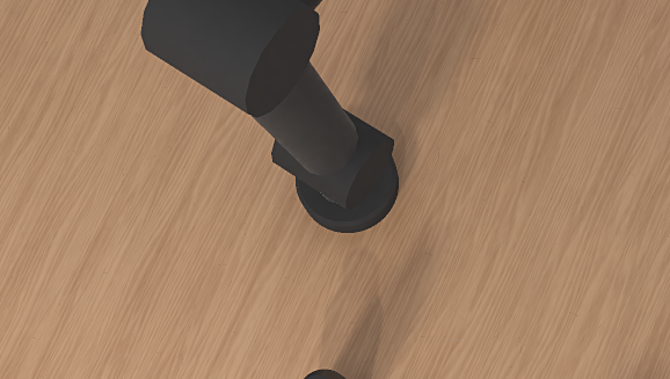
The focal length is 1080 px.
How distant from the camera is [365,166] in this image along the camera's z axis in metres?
0.96

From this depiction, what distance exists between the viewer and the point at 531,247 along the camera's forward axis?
3.510 feet

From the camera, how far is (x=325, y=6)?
1.17m

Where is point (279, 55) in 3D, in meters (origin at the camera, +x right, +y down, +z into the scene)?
(-0.034, -0.083, 0.667)

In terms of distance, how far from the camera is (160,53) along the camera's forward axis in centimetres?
68.6

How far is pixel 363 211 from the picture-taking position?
1.07 metres

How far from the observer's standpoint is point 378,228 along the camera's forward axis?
3.600 feet

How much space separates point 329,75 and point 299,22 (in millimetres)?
486

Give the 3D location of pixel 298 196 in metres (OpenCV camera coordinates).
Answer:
(-0.037, 0.007, 1.086)

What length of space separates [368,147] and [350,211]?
0.408ft

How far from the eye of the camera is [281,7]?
65.5 cm

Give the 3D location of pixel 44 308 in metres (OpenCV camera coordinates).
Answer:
(-0.306, 0.126, 1.126)

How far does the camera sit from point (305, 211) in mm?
1114

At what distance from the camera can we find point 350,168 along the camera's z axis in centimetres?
95.8
